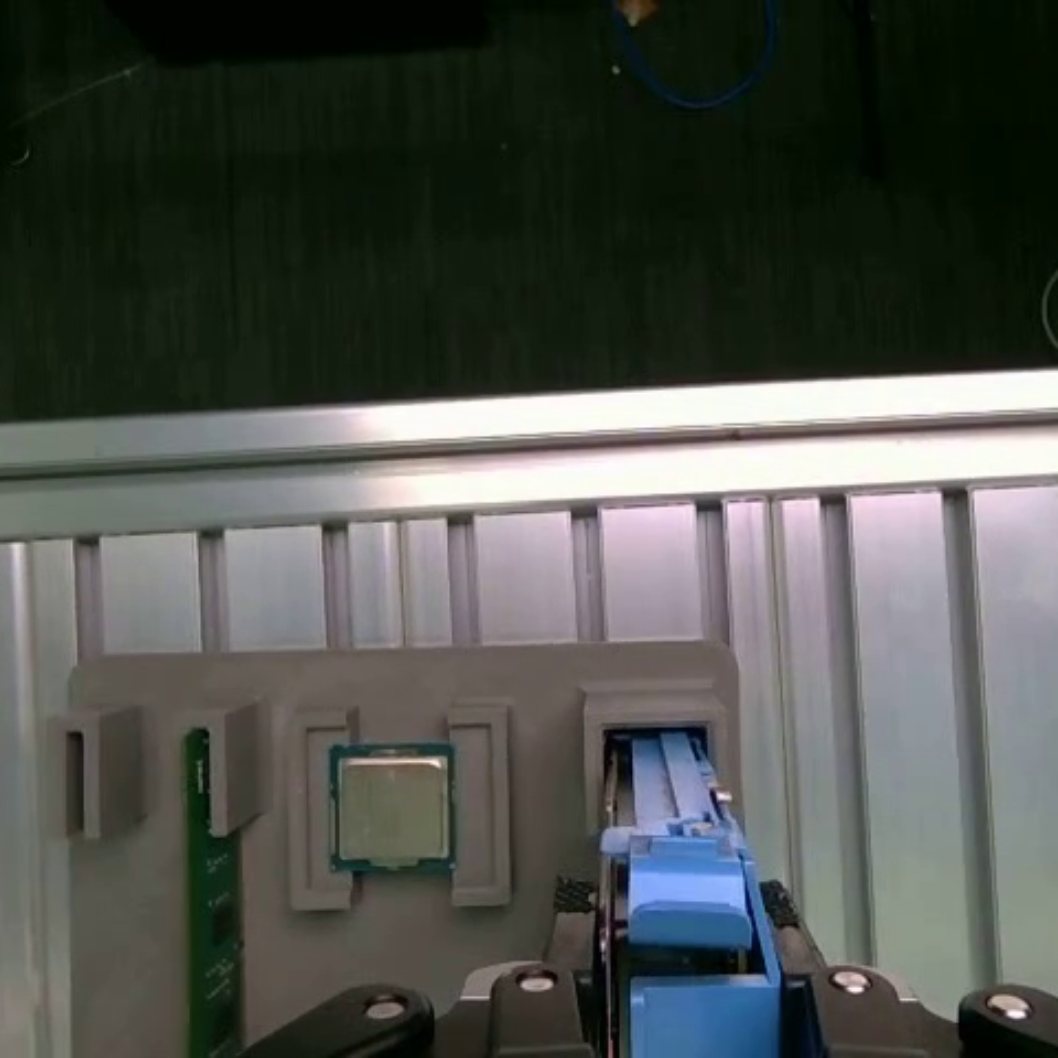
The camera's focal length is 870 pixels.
Input: Point to the green memory stick, then give the depth in cm.
Output: column 199, row 884, 24.3 centimetres
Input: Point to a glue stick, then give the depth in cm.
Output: Not visible.
